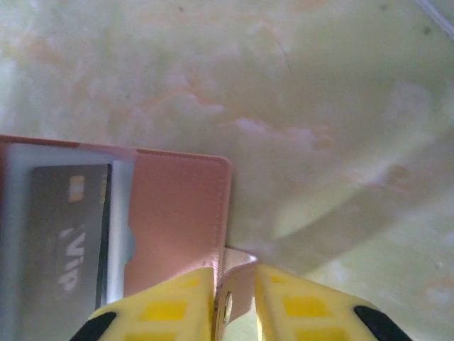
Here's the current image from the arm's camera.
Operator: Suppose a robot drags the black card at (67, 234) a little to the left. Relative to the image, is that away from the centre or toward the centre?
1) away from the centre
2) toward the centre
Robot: 1
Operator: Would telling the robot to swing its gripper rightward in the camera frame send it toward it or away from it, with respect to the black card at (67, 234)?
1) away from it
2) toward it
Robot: 1
